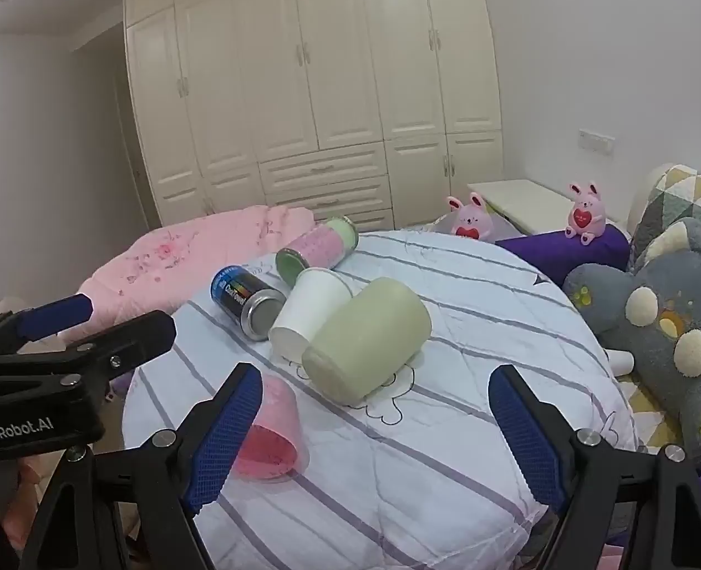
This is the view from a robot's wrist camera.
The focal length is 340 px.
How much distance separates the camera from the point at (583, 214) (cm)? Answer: The depth is 74.0 cm.
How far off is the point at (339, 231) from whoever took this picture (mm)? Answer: 517 mm or so.
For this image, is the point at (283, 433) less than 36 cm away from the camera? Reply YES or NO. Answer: YES
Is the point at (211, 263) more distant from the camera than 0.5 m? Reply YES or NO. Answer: YES
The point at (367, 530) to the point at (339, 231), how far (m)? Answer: 0.415 m
